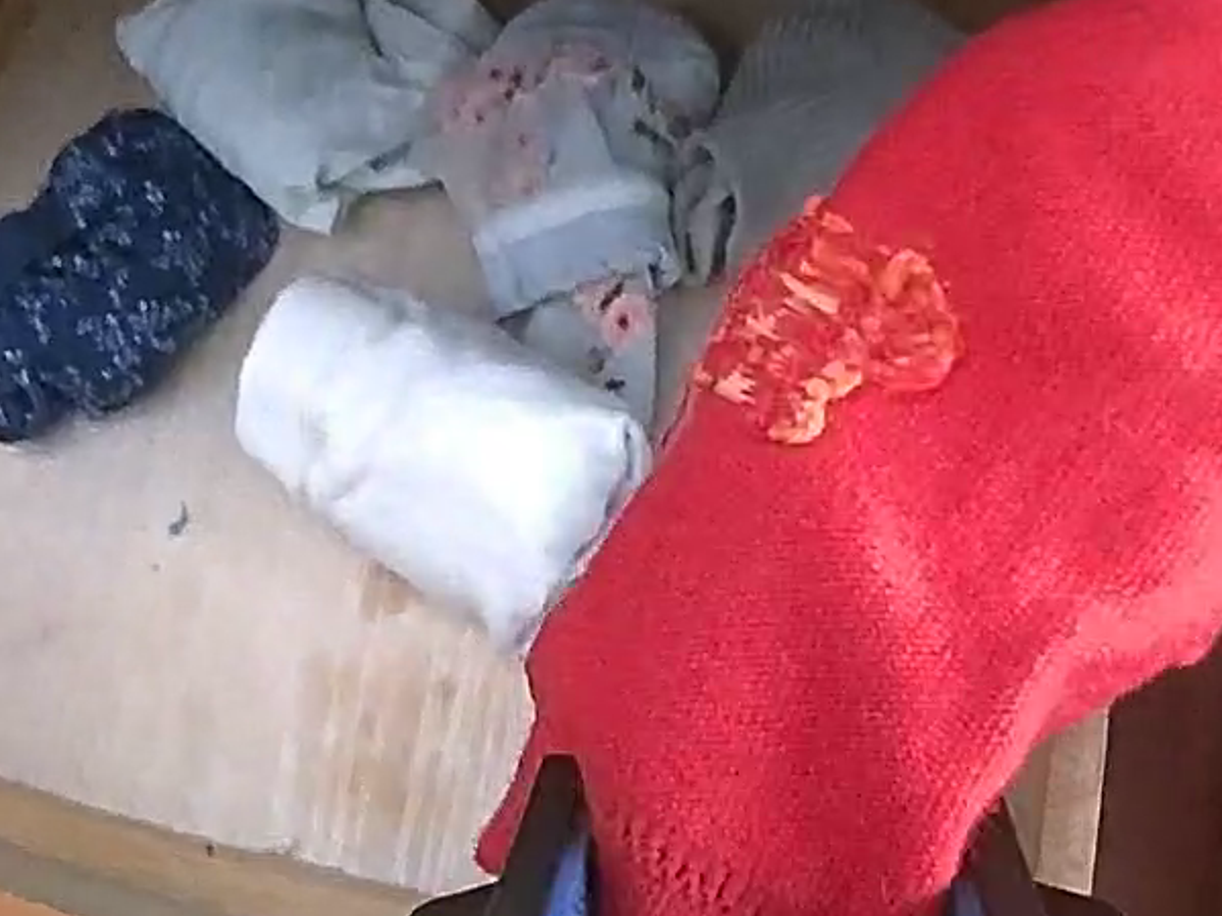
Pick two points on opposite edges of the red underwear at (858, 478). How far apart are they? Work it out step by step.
True size ≈ 5.3 cm
Opposite edges: (700, 353), (1131, 693)
Apparent size = √((1131 − 700)² + (693 − 353)²) = 549 px
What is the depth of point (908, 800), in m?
0.103
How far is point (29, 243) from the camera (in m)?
0.304
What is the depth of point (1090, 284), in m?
0.112
